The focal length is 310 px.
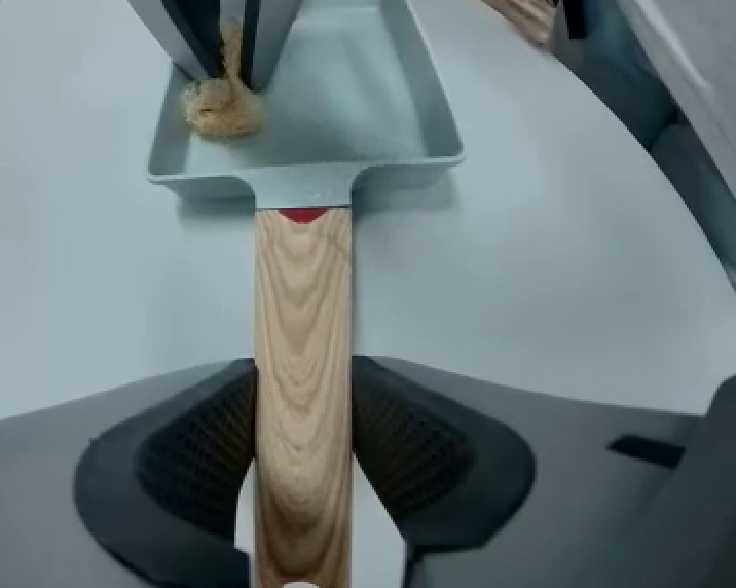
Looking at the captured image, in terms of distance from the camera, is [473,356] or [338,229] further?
[473,356]

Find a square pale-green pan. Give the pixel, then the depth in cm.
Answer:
(369,95), 18.2 cm

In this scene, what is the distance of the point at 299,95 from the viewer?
0.579 ft

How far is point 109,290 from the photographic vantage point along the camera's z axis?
0.138 m

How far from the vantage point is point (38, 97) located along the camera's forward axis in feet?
0.473

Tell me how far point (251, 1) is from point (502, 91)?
0.198 metres

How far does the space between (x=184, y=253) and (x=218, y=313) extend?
0.040 m

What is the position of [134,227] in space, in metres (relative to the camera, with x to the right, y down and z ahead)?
(-0.136, -0.033, 0.146)

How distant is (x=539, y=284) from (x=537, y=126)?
123mm

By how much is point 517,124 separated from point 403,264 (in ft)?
0.472

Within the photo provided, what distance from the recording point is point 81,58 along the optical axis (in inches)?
6.21

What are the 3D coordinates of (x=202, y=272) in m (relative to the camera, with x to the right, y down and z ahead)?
(-0.086, -0.008, 0.148)

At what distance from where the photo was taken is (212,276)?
5.86 inches

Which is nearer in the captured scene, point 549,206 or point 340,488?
point 340,488

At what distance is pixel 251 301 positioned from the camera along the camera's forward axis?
150 mm

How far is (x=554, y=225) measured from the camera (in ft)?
0.611

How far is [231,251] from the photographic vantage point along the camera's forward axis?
0.500ft

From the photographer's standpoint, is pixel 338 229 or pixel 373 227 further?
pixel 373 227
